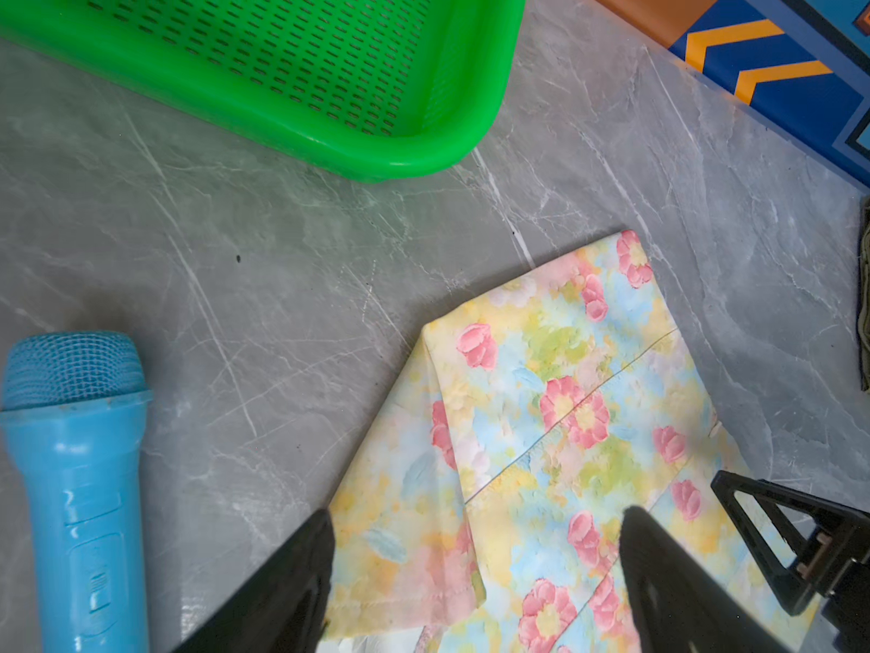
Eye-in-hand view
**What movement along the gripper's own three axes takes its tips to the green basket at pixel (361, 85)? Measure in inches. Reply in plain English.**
That's 3.3 inches to the left, 4.3 inches up and 9.3 inches forward.

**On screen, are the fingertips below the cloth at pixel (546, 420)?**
Yes.

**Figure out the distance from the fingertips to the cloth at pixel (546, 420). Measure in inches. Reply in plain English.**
My estimate: 7.7 inches.

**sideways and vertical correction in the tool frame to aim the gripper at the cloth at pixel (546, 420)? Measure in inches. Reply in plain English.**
Aligning the claw with the cloth at pixel (546, 420) in the tool frame takes 1.9 inches to the right and 4.1 inches down.

